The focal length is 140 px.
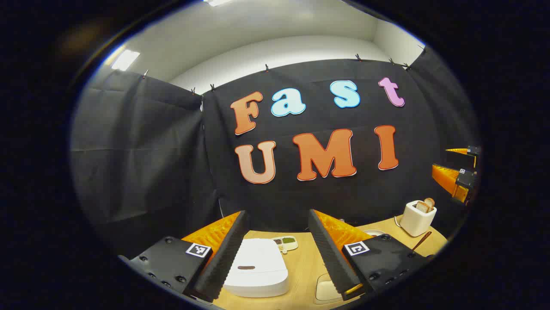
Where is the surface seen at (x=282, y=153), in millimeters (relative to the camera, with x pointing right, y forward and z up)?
(42, 888, 19)

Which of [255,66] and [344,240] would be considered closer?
[344,240]

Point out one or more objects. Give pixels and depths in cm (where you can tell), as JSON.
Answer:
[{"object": "brown wooden handle", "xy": [422, 240]}, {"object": "wooden table", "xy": [304, 263]}, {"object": "white toaster", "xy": [417, 218]}, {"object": "white rice cooker", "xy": [256, 268]}, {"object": "small divided dish", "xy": [286, 243], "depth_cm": 63.1}]

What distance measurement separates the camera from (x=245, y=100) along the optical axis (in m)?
1.03

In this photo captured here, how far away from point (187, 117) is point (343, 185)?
1.36m

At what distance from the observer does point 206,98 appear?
1.22m

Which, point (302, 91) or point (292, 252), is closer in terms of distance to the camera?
point (292, 252)

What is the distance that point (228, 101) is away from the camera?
1107 millimetres

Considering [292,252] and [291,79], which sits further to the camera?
[291,79]

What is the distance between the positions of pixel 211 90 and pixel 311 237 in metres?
1.73

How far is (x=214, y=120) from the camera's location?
115.2 centimetres

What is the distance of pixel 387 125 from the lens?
24.32 inches

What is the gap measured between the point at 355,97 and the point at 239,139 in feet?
3.02

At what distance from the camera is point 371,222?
1.996 ft

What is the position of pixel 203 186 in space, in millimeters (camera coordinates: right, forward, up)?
(-598, 1002, -279)

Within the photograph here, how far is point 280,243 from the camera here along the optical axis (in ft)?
2.12

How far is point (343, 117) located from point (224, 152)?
0.95 m

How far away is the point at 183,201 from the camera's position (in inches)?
30.15
